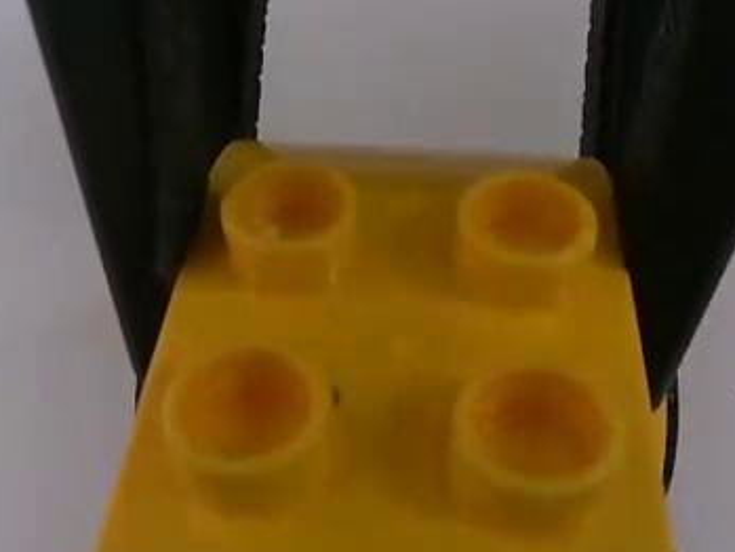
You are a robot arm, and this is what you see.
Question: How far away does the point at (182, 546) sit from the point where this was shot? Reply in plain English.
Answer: It's roughly 51 millimeters from the lens.

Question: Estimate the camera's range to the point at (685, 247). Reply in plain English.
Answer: Depth: 62 millimeters.

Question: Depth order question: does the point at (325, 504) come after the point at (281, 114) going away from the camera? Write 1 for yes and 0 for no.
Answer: 0

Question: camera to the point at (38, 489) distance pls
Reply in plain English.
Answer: The camera is 111 millimeters from the point at (38, 489).

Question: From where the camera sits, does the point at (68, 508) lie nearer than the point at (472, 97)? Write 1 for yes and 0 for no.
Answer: 1

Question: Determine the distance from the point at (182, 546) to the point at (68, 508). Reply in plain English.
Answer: About 66 millimeters apart.

